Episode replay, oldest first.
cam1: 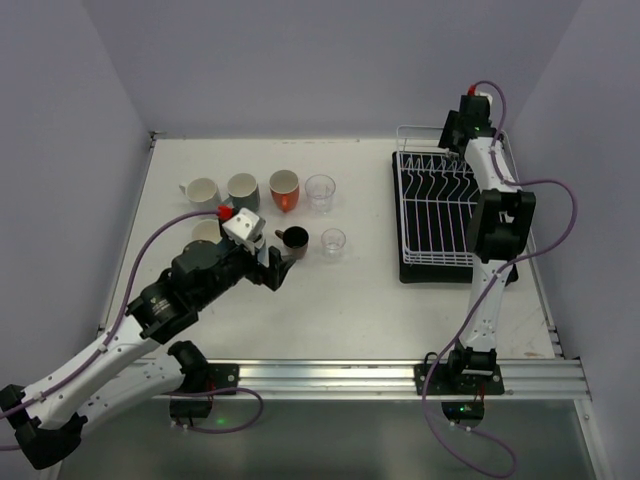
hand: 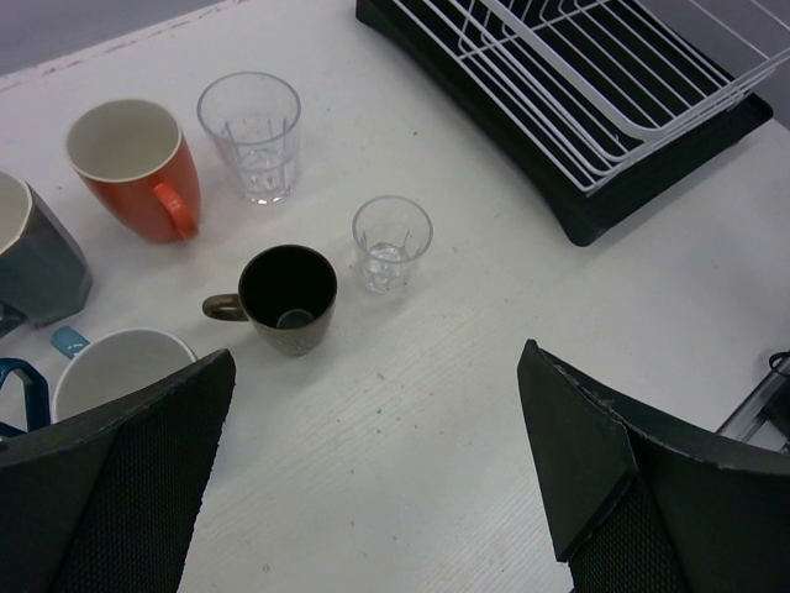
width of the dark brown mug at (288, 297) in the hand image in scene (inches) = 2.7
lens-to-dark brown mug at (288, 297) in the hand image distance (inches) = 15.4
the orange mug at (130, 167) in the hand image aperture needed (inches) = 2.9
